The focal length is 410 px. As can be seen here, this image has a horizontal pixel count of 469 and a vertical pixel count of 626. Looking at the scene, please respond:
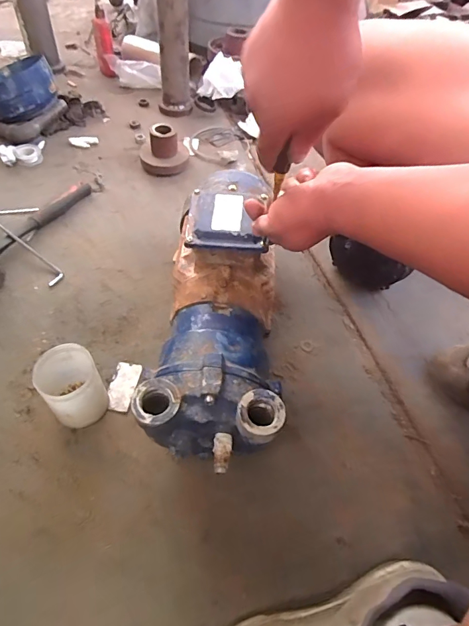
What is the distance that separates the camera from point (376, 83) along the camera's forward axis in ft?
1.35

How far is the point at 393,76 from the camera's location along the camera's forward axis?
1.350ft

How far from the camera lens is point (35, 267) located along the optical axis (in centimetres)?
74.3

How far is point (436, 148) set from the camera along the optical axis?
40.2cm

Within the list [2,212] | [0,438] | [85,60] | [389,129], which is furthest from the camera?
[85,60]

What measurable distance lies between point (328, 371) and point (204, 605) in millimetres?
360

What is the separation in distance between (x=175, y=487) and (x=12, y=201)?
66.1 centimetres

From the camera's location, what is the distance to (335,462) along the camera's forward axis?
1.902 ft

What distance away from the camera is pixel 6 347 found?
0.65 metres

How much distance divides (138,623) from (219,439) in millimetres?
222

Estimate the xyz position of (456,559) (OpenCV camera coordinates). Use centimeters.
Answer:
(27.5, 30.4, 50.1)

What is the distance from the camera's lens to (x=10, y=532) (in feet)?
1.62

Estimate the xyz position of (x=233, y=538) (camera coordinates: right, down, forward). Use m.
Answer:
(-0.001, 0.284, 0.510)

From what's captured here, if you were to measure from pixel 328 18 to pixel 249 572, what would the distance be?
56.1 cm

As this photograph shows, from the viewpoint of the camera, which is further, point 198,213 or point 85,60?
point 85,60

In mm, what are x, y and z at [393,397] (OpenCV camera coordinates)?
(252, 134, 644)

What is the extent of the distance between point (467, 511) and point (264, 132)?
1.774 ft

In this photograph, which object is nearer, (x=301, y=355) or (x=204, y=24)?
(x=301, y=355)

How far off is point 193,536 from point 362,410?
0.30m

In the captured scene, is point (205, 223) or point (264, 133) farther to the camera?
point (205, 223)

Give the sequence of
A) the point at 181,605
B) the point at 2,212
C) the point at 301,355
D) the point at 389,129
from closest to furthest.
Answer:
the point at 389,129 → the point at 181,605 → the point at 301,355 → the point at 2,212

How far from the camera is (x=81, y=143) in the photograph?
3.380 feet

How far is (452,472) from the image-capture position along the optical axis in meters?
0.57
